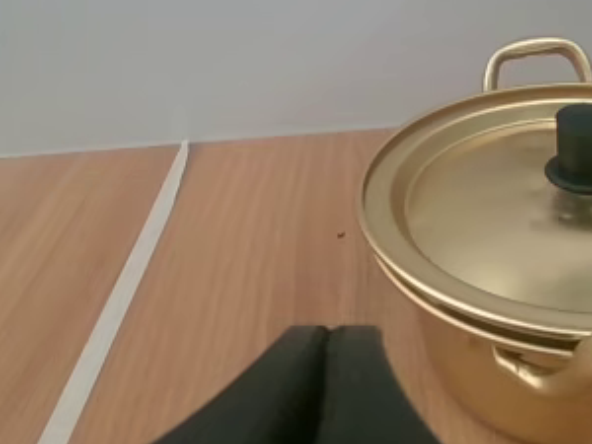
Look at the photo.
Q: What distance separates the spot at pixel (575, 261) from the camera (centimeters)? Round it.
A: 24
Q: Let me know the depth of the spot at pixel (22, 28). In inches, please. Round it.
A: 19
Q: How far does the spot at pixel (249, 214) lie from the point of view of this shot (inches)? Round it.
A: 17
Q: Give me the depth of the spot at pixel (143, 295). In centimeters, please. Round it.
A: 39
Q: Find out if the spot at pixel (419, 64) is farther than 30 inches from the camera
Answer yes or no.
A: No.
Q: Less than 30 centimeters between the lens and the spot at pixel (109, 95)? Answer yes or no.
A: No.
